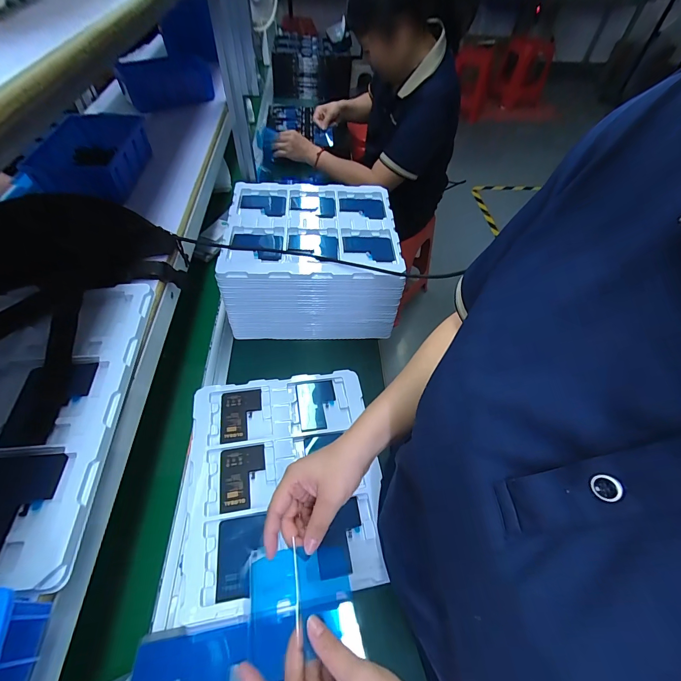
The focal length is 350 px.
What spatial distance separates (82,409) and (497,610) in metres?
0.39

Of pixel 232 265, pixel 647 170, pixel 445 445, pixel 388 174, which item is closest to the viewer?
pixel 647 170

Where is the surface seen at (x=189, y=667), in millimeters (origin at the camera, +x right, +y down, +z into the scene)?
(-169, 366, 389)

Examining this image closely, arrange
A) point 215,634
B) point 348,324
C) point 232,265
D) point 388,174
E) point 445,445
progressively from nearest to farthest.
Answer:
point 445,445
point 215,634
point 232,265
point 348,324
point 388,174

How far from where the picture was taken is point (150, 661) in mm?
392

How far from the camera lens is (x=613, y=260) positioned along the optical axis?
0.18m

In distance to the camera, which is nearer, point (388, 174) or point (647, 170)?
point (647, 170)

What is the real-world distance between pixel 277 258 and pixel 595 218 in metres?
0.48

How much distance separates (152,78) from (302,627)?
1.34 meters

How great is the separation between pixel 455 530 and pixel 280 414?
0.40m

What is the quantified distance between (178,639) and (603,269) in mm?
560

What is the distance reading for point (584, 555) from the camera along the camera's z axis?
0.16 m

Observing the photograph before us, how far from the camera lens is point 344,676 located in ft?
0.86

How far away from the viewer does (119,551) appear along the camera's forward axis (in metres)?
0.49

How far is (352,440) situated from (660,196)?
0.995 ft

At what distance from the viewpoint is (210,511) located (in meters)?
0.48

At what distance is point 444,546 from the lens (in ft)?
0.75

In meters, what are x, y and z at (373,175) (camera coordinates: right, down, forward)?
(0.096, -0.483, 1.018)

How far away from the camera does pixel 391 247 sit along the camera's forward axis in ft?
2.07

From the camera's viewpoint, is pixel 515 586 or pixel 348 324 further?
pixel 348 324

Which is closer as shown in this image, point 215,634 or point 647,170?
point 647,170

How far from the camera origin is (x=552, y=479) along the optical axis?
0.580ft

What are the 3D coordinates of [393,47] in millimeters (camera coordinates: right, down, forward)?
(130, -714, 845)
